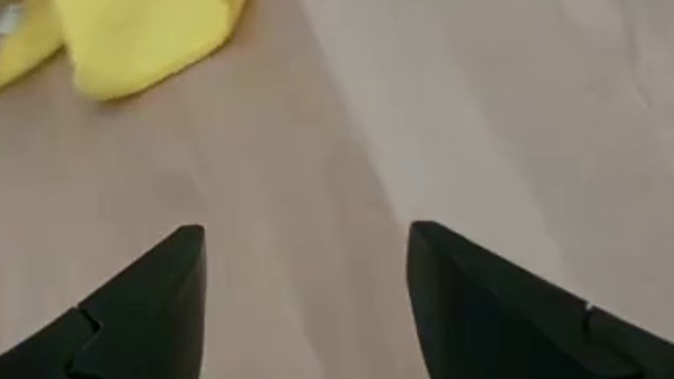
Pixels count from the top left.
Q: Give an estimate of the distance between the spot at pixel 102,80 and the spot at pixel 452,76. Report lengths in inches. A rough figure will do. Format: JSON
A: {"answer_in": 6}
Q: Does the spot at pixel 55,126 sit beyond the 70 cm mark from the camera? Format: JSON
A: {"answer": false}
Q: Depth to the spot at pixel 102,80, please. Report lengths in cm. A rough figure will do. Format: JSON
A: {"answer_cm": 30}
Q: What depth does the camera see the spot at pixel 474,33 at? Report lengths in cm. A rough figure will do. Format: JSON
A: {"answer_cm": 28}
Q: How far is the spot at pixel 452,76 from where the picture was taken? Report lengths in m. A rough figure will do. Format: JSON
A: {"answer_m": 0.27}
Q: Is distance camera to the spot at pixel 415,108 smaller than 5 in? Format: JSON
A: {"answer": false}
